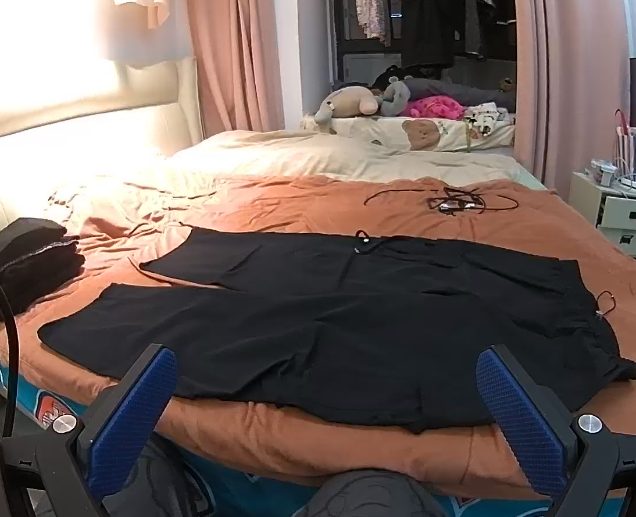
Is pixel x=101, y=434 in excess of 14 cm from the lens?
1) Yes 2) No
2)

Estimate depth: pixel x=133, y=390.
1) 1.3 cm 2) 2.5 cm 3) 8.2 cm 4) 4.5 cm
3)

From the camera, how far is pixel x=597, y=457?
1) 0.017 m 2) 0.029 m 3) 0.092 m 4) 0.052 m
4)

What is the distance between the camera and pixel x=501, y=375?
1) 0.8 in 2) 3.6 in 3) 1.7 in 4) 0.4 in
2)

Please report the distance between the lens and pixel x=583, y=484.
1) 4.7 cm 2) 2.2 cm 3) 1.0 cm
1)

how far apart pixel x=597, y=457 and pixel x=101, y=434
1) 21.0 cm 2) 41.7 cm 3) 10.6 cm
3)

